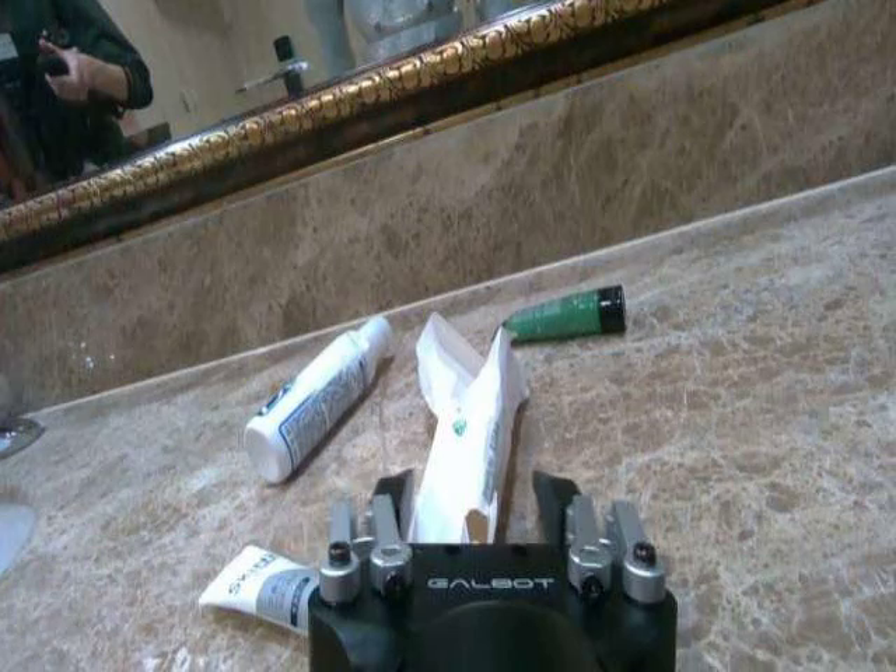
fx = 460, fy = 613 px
1. Give the true size of the bottle-shaped tube at column 314, row 398 along its longest axis. Roughly is fine. Spell it out.
Fourteen centimetres
2. Guess how far the white tube at column 259, row 585 is from the lens. Roughly is fine. Spell it out.
Twenty-two centimetres
3. How far is the white tube at column 259, row 585 located from the bottle-shaped tube at column 314, row 398? Roughly is fine. Spell it out.
Twelve centimetres
